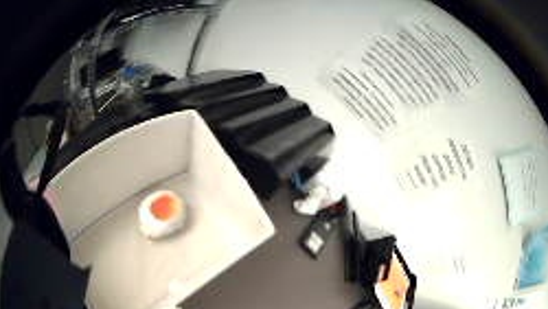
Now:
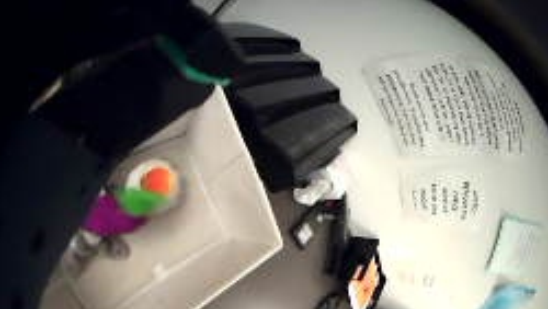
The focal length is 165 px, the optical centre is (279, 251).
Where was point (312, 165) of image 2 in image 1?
[295, 166]
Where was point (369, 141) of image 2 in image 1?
[352, 143]
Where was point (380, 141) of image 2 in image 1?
[362, 139]
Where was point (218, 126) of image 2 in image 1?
[205, 149]
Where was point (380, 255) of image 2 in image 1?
[401, 251]
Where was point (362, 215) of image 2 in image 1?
[370, 215]
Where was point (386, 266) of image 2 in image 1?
[412, 262]
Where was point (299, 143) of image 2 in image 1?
[277, 149]
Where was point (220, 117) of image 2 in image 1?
[205, 141]
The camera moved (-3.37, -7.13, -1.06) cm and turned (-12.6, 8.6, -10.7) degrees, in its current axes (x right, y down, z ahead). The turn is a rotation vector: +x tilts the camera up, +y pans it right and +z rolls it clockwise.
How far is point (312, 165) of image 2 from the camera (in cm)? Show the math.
Same point in image 1: (295, 166)
Lens distortion: too large to triangulate
Depth ≈ 28.1 cm
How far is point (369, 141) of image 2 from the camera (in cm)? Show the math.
Same point in image 1: (352, 143)
Lens distortion: too large to triangulate
Depth ≈ 41.4 cm
